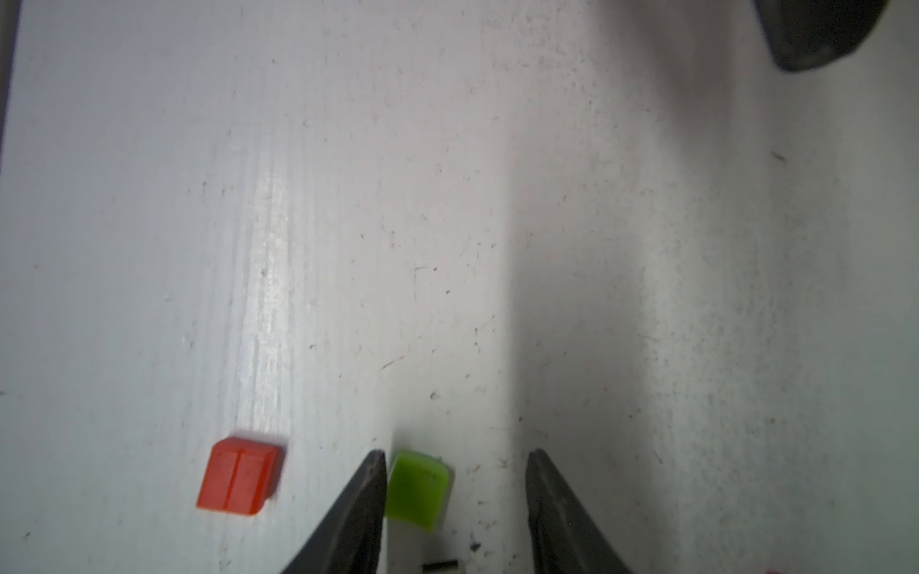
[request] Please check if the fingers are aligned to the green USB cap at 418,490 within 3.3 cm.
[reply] Yes
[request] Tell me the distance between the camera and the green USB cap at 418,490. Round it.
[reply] 10 cm
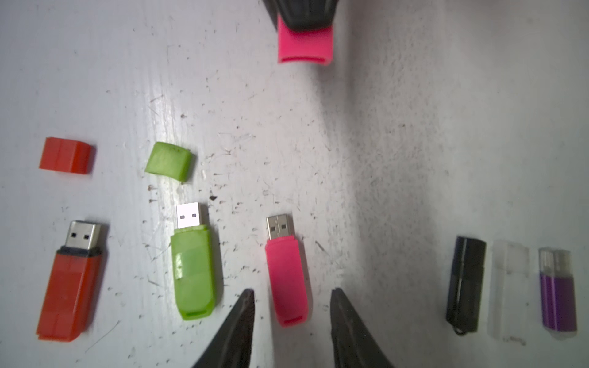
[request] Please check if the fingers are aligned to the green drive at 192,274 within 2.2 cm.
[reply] No
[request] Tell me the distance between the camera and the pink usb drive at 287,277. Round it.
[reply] 11 cm
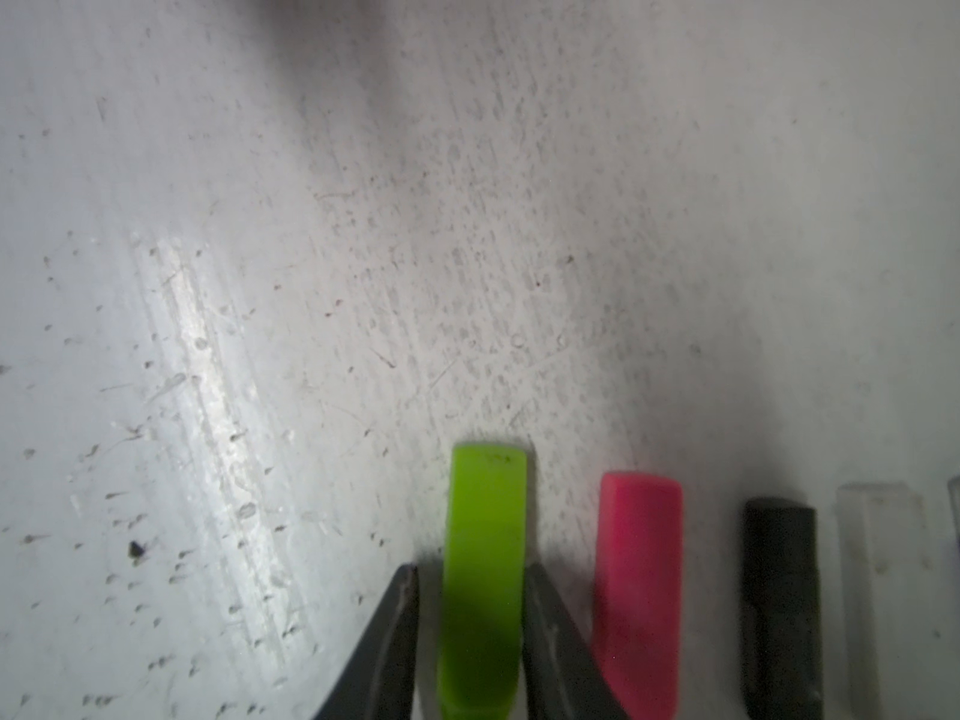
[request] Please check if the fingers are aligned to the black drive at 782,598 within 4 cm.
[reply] No
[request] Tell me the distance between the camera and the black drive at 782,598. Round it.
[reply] 10 cm
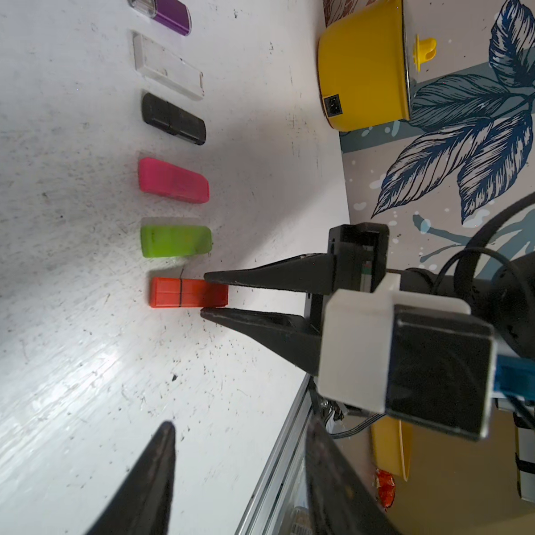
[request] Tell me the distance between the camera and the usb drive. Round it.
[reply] 18 cm
